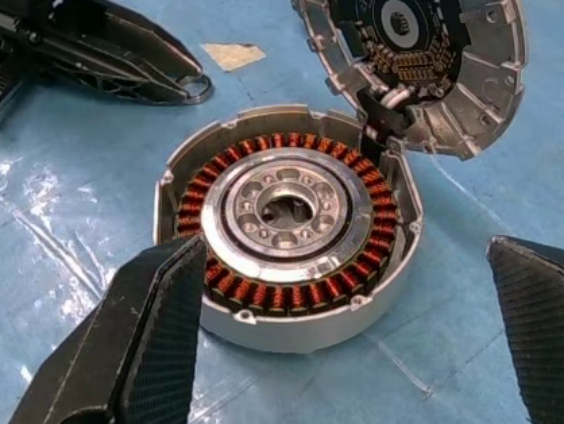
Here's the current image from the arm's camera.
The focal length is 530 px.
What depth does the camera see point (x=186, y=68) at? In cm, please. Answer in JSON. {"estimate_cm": 26.5}
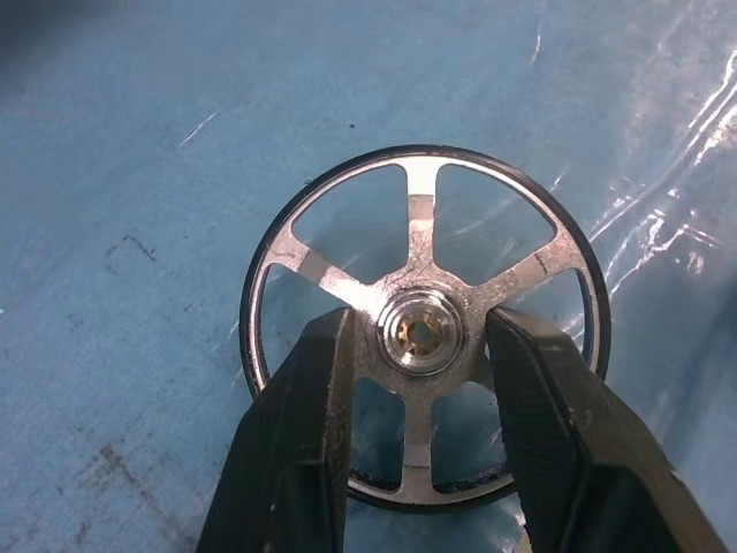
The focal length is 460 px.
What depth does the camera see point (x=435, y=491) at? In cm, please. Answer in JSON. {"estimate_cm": 9.4}
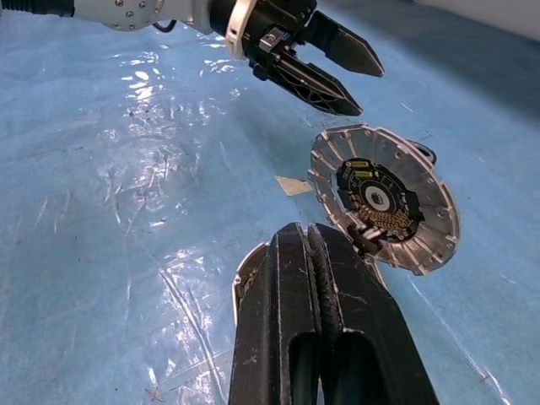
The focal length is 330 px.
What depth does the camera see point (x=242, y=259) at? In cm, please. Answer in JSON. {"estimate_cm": 24.9}
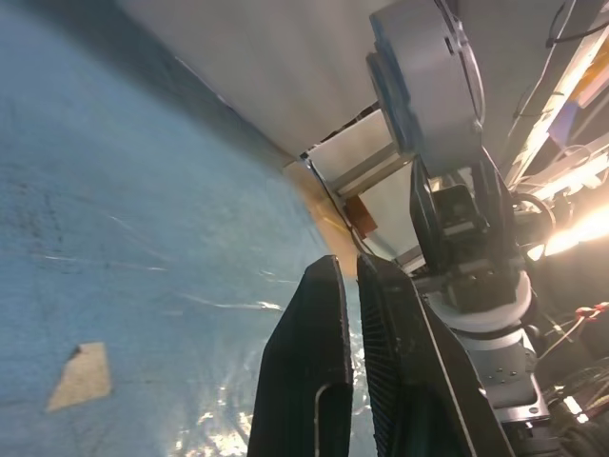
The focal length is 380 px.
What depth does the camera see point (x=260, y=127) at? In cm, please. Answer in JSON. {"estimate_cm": 83.7}
